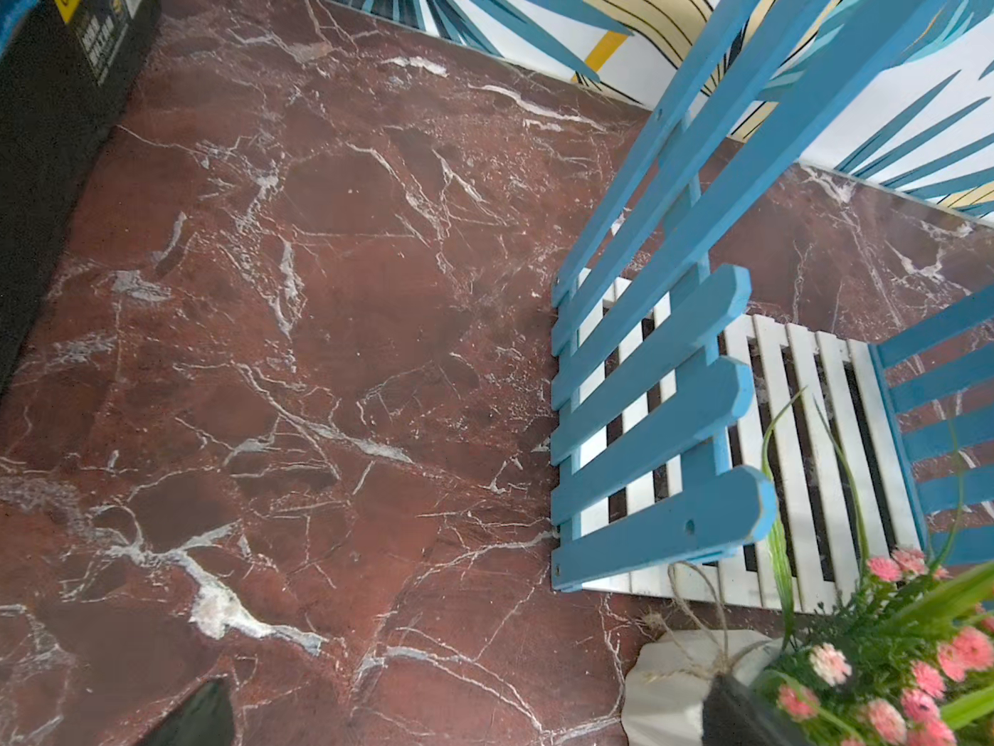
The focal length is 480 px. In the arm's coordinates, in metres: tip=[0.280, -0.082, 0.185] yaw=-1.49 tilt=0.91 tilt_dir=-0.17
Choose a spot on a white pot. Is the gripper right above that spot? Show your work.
White pot: at (661, 713)
Where the gripper would land: (368, 661)
Error right in the picture ~ 0.143 m
Error up in the picture ~ -0.023 m
Picture right, in the arm's axes = (cos(yaw), sin(yaw)) = (cos(-1.49), sin(-1.49)) = (0.081, -0.997)
Picture up, in the arm's axes = (-sin(yaw), cos(yaw)) = (0.997, 0.081)
Move = error right * picture right + error up * picture up = 0.143 * (0.081, -0.997) + (-0.023) * (0.997, 0.081) = (-0.011, -0.144) m
New position = tip + move = (0.280, -0.082) + (-0.011, -0.144) = (0.269, -0.226) m
Distance to move = sqrt((-0.011)**2 + (-0.144)**2) = 0.144 m
Lined up (within 0.02 m)? 0.144 >= 0.02, so no
